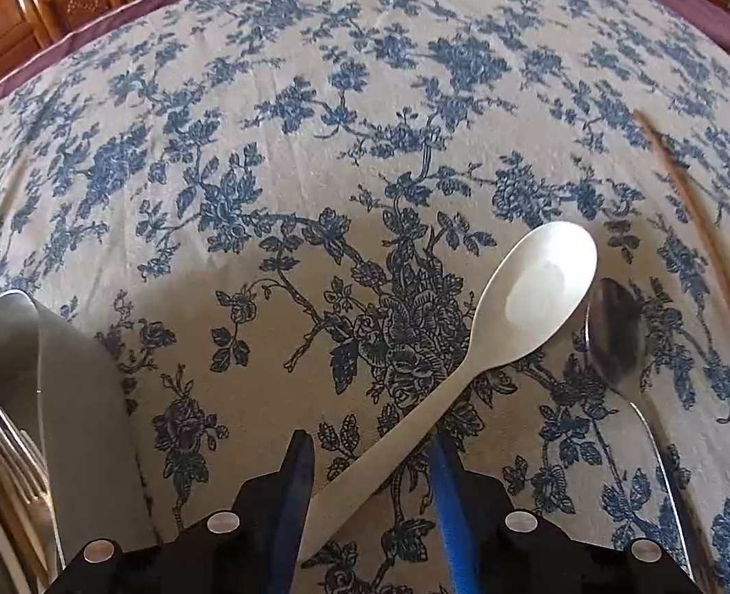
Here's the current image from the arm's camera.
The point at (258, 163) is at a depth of 202 millimeters.
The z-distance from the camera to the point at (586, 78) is 228 millimeters.
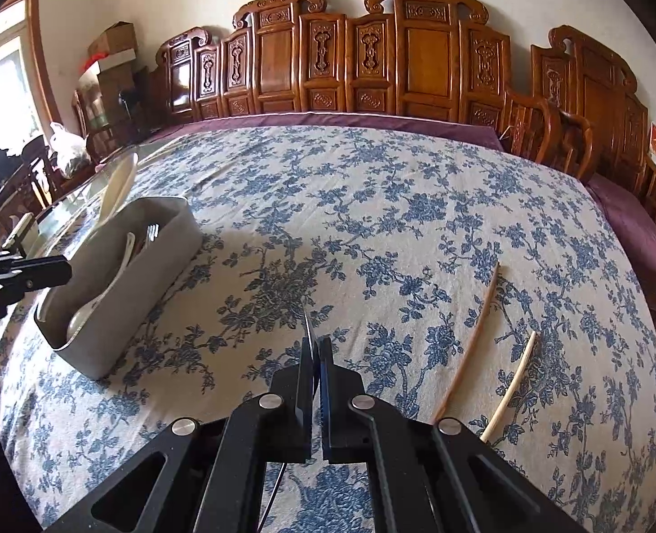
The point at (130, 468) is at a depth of 42 millimeters.
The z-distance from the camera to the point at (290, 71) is 1062 millimeters.
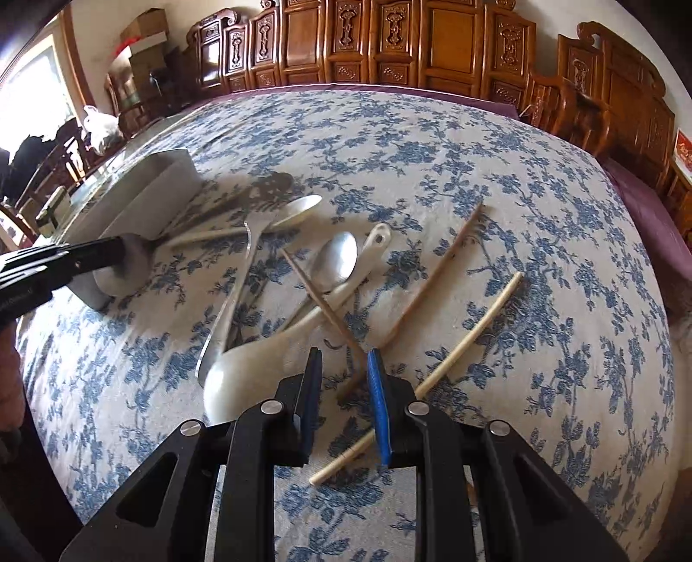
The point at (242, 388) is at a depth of 120 millimeters.
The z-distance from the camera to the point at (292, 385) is 93 millimeters.
